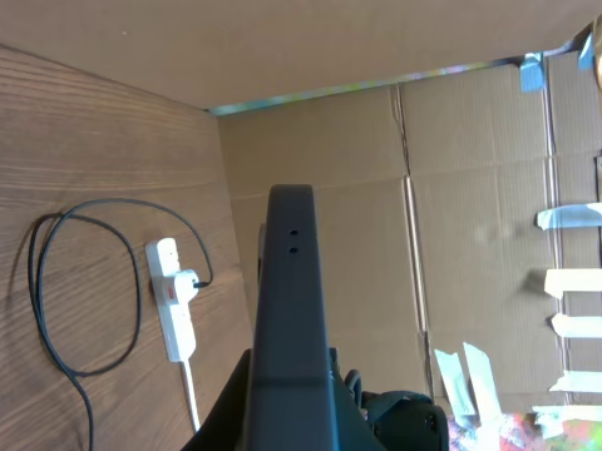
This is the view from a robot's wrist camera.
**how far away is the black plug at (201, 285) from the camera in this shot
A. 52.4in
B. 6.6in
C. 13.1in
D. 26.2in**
D.

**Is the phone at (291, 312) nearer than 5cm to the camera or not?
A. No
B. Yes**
A.

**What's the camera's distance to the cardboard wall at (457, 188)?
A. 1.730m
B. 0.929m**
B.

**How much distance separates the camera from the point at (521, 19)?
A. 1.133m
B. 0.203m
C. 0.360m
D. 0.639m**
D.

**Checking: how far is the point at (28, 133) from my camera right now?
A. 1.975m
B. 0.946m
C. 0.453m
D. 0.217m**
C.

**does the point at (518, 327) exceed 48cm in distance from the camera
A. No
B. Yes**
B.

